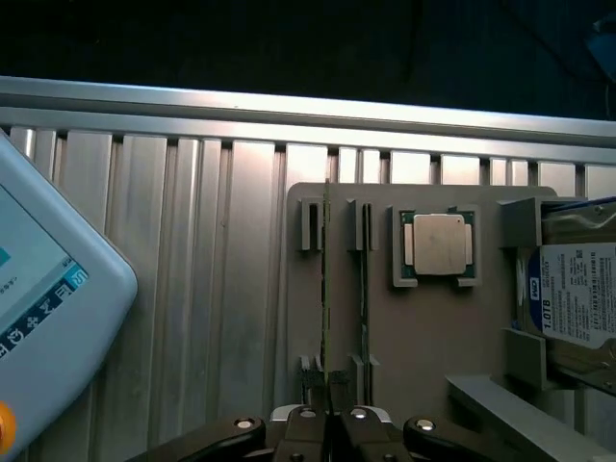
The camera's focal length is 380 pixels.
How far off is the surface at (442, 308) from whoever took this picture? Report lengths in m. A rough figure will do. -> About 0.28m
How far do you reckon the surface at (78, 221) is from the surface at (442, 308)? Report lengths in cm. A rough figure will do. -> About 25cm
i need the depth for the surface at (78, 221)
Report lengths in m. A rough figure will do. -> About 0.23m
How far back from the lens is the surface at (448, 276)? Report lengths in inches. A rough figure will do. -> About 11in
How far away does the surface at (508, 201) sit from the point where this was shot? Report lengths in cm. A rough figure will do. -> About 29cm
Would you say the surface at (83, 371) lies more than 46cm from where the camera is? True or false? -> False
